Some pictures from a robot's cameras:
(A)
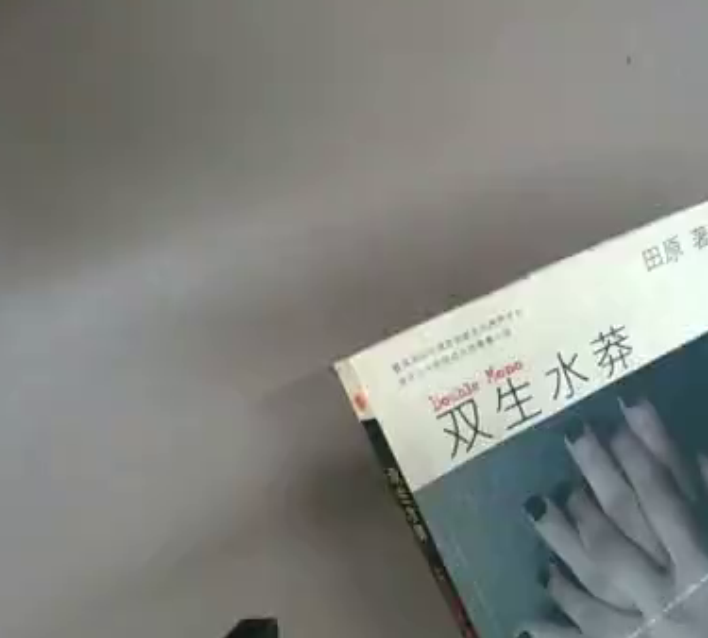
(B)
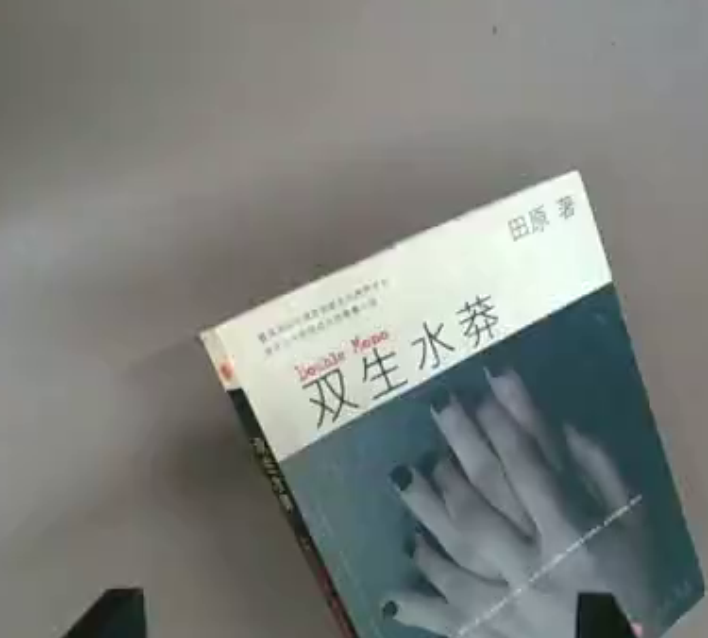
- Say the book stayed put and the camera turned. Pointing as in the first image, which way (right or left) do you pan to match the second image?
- Right
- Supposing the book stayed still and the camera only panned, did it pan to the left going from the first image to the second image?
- No
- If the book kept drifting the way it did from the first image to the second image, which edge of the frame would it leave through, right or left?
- Left
